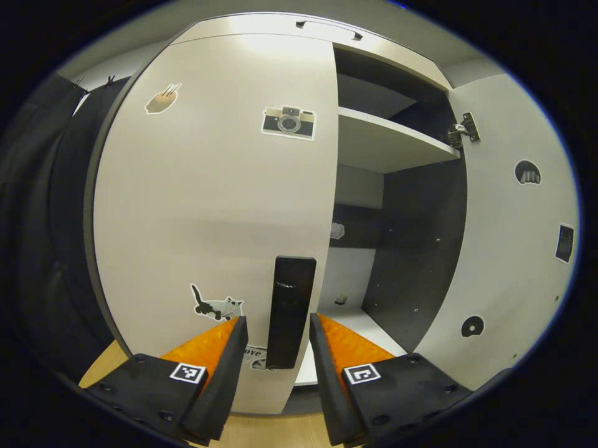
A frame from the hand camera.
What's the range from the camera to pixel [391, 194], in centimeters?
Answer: Approximately 47.4 cm.
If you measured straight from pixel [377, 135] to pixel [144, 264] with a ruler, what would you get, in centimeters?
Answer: I'd say 36.0 cm.
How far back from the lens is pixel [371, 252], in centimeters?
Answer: The depth is 52.7 cm.
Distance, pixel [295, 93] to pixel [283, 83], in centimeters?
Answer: That's roughly 2.1 cm.
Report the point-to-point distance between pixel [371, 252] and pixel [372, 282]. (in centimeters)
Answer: About 9.5 cm apart.
